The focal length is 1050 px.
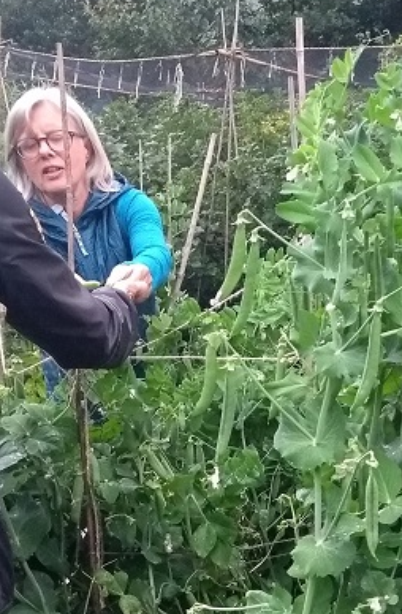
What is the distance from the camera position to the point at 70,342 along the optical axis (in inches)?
59.8

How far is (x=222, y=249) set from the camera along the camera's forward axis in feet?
21.9

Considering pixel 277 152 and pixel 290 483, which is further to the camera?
pixel 277 152

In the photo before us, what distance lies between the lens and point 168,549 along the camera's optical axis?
2014mm

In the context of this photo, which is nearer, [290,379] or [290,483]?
[290,379]

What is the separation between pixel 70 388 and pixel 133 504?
26 centimetres

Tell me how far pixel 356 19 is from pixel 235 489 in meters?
20.7

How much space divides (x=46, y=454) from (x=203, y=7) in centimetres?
1727

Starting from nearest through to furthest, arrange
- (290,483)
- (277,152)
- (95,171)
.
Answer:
(290,483) → (95,171) → (277,152)

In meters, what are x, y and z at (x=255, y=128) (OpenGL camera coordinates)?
(0.43, 1.38, -8.34)

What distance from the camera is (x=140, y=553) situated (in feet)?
6.79

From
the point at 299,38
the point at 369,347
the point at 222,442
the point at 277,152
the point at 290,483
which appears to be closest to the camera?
the point at 369,347

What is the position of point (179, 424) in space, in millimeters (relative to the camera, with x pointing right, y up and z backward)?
(-43, -238, -2106)

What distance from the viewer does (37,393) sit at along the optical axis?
2437mm

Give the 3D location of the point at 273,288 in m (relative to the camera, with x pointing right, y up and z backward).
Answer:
(0.20, 0.05, -2.87)

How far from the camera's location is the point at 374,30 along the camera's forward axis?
2145 centimetres

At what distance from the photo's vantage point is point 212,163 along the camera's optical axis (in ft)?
22.3

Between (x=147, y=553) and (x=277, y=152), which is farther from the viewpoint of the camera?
(x=277, y=152)

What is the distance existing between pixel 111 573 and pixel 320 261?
0.86m

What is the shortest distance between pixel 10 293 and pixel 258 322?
104 centimetres

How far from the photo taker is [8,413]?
80.1 inches

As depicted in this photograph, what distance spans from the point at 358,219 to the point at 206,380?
1.14 feet

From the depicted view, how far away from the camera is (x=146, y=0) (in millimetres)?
18378
